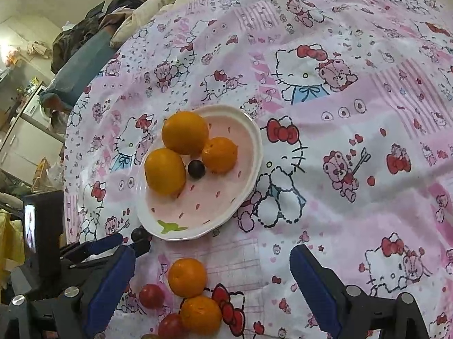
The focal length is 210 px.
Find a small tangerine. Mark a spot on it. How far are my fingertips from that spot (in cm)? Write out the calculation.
Where the fingertips would meet: at (214, 249), depth ≈ 12.9 cm
Small tangerine: at (219, 154), depth ≈ 24.7 cm
Ahead = object depth − fingertip depth = 24.7 − 12.9 = 11.8 cm
Right of the fingertips ≈ 0.7 cm
Down from the fingertips ≈ -7.8 cm
Straight-line distance = √(ahead² + right² + down²) = √(11.8² + 0.7² + (-7.8)²) = 14.2 cm
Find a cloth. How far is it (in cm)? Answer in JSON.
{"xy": [359, 133], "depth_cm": 17.7}
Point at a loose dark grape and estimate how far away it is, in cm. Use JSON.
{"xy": [139, 235], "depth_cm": 28.4}
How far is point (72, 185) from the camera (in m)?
0.45
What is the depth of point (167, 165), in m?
0.26
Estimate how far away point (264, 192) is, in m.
0.22
